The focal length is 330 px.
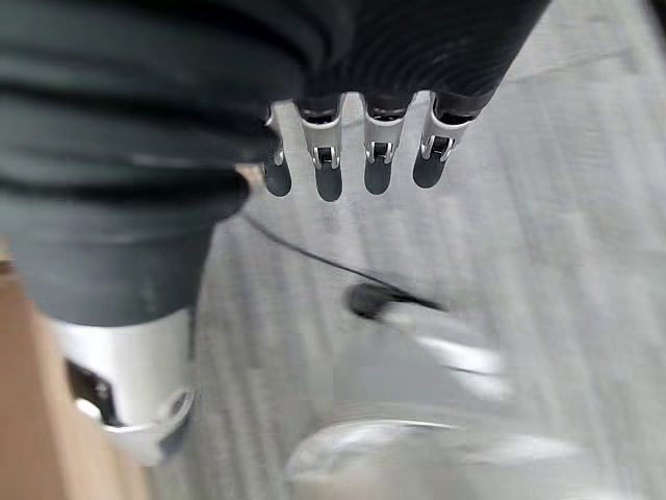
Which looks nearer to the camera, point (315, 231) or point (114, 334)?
point (114, 334)

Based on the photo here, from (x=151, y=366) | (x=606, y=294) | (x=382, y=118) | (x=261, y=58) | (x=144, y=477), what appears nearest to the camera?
(x=261, y=58)

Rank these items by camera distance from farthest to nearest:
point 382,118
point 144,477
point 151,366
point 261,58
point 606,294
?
point 144,477, point 606,294, point 382,118, point 151,366, point 261,58

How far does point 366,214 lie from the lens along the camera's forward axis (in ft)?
2.12

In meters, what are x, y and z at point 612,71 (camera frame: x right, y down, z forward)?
(0.537, -0.353, 0.589)

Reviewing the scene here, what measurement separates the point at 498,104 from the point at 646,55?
0.27 m

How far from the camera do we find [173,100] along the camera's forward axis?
4.8 centimetres

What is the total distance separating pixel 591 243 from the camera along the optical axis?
0.57m

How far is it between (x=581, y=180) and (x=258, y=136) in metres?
0.72

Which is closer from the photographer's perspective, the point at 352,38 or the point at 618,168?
the point at 352,38

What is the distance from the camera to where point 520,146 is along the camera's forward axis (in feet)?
1.99

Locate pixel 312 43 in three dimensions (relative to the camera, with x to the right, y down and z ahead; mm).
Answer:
(-1, -38, 56)

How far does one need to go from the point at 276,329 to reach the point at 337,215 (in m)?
0.26

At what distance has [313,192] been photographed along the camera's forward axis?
667mm

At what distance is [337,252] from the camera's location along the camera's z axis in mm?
649

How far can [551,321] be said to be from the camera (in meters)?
0.57

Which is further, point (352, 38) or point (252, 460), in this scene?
point (252, 460)

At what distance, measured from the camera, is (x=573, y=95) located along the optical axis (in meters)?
0.60

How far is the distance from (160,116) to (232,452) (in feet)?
2.43

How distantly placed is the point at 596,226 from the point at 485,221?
182mm

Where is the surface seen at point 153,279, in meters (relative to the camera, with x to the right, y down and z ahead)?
(-0.030, 0.003, 0.062)

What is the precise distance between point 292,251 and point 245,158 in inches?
23.62

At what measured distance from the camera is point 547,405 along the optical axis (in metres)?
0.57
